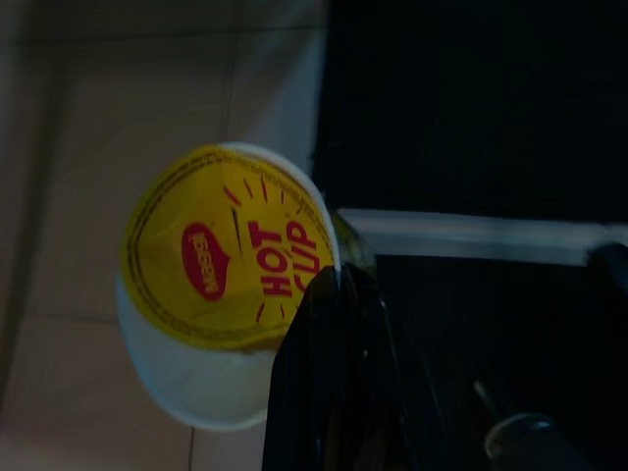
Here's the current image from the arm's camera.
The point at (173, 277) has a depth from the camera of 136 mm.
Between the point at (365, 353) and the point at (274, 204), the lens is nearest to the point at (365, 353).
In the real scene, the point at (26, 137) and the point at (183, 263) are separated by 860 mm, point to point.
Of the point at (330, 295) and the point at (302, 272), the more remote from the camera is the point at (302, 272).
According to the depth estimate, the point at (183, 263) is 137 mm from the camera.
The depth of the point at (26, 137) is 784 mm.
